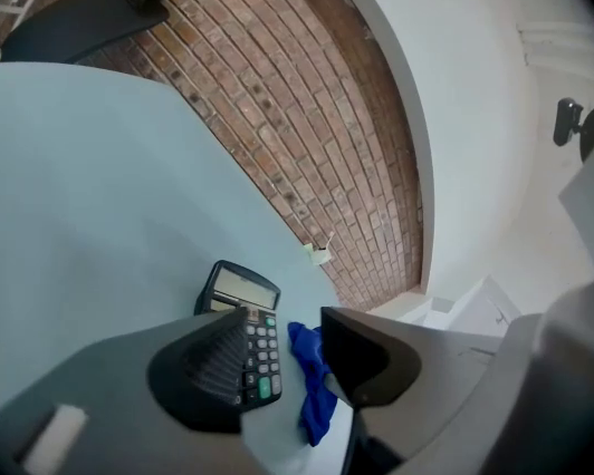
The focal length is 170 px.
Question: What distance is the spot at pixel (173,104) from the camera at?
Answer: 30.4 centimetres from the camera.

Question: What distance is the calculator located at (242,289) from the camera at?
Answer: 17.8 centimetres from the camera.

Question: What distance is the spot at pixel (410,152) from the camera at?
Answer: 66.0 centimetres from the camera.

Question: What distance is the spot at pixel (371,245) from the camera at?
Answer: 97.5 centimetres from the camera.

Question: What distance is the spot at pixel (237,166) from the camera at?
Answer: 54.1 centimetres from the camera.

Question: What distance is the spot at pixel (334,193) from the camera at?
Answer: 71.5 centimetres from the camera.

